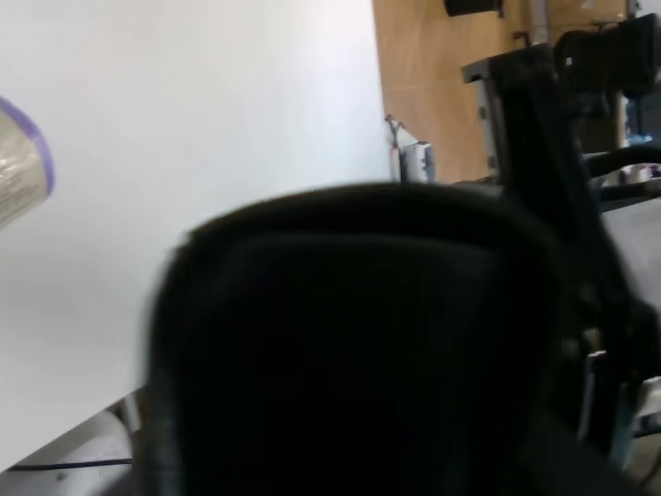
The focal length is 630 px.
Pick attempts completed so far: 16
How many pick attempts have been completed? 16 pick attempts
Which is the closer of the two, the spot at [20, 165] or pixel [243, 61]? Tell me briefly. Closer: the spot at [20, 165]
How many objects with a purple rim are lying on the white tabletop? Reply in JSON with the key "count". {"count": 1}
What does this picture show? A tilted close view of a white tabletop with a large blurry black object in front of it, a rounded item at the left edge, and black equipment over a wooden floor on the right.
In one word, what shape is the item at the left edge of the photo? Cylindrical
